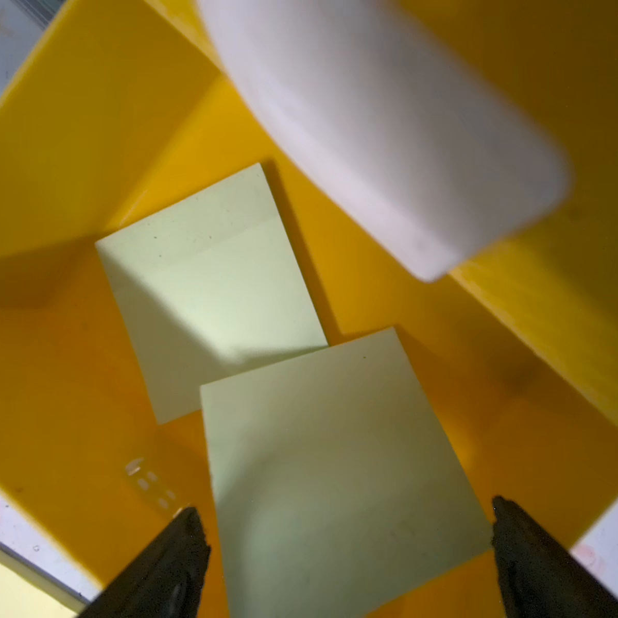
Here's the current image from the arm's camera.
Q: A person stands opposite the camera, facing it. Is 'reach right from the light green sticky note at (212, 299)' the right advice for getting the pale yellow sticky note at (6, 590)?
A: yes
Q: If this image were projected onto a thin screen and watched from behind the screen, would the light green sticky note at (212, 299) appear to the right or left of the pale yellow sticky note at (6, 590)?
A: left
Q: If objects were handed over in order from the top of the image to the bottom, which of the light green sticky note at (212, 299) or the pale yellow sticky note at (6, 590) would be handed over last?
A: the pale yellow sticky note
Q: Reading the photo as a north-up map, which of the light green sticky note at (212, 299) or the pale yellow sticky note at (6, 590) would you reach first when walking in from its southern edge?
A: the pale yellow sticky note
